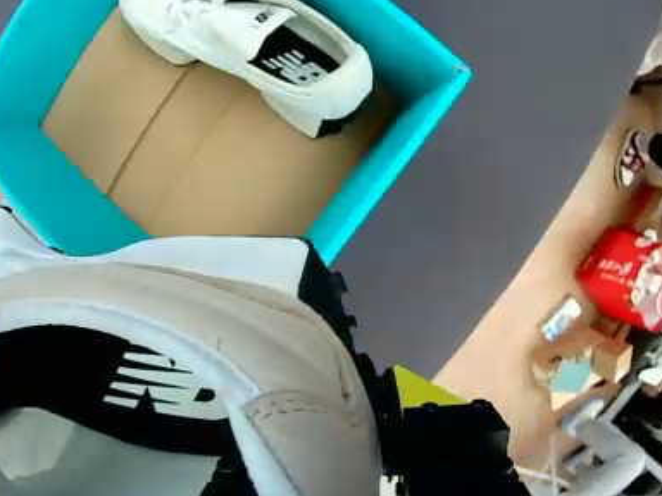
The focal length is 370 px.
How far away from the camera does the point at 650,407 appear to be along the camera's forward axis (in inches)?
47.38

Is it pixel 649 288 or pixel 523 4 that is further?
pixel 649 288

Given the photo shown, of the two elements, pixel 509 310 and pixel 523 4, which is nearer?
pixel 523 4

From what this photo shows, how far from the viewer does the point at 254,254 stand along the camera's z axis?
0.119m

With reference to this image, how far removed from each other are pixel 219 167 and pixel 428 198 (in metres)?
0.225

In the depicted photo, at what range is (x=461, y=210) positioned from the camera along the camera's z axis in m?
0.392

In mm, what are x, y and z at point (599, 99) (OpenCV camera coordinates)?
(363, -202, 368)

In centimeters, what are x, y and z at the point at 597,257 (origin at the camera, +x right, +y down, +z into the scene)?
(104.9, 5.2, 116.8)

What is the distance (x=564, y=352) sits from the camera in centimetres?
121.8

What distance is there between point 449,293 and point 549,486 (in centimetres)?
176.4

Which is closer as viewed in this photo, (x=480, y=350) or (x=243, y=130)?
(x=243, y=130)

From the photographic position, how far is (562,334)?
4.226ft

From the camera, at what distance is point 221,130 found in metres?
0.349

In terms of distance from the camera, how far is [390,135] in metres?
0.321

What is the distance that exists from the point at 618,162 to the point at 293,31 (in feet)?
4.878

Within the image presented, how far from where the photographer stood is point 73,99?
325 mm

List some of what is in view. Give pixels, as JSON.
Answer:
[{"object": "white shoe", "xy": [128, 393]}]

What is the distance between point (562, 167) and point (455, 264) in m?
0.191
